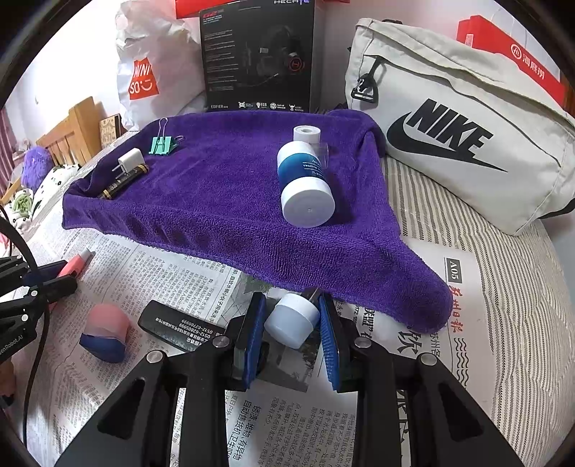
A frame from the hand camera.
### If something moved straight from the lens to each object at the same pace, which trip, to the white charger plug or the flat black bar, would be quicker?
the flat black bar

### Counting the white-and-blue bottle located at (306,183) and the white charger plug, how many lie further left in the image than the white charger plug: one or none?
none

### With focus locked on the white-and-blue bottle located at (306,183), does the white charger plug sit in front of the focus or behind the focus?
behind the focus

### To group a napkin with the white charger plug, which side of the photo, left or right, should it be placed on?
left

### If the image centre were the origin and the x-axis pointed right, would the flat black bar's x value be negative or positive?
negative

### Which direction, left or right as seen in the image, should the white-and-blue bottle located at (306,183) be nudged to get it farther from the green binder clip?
right

